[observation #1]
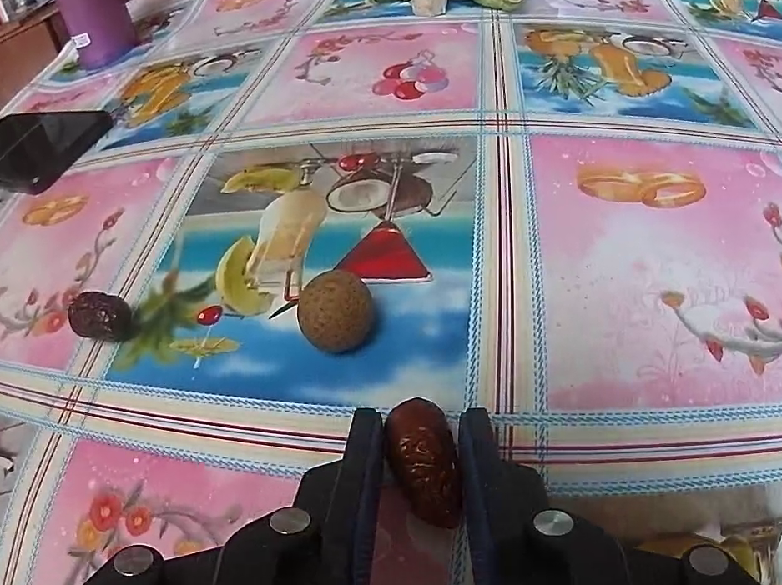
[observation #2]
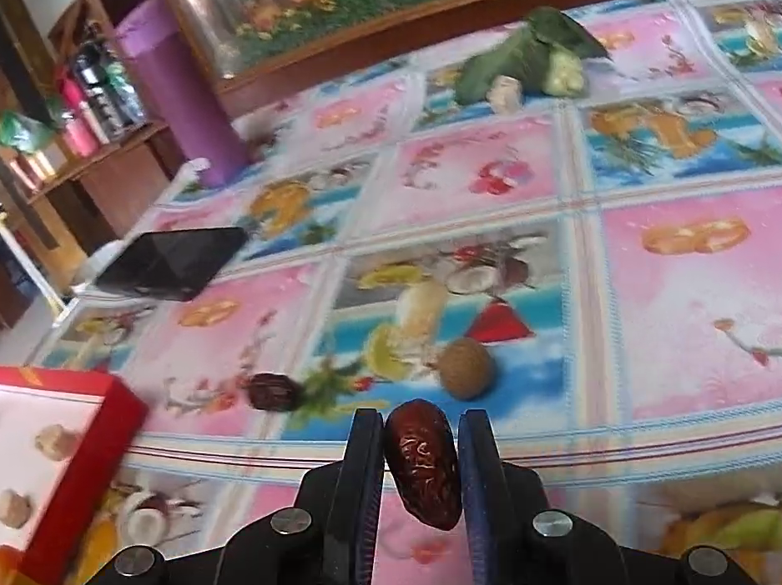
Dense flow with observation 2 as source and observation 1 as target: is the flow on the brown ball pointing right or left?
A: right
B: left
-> B
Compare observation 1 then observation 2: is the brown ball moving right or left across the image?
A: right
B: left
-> A
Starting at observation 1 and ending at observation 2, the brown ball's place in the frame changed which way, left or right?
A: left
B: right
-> B
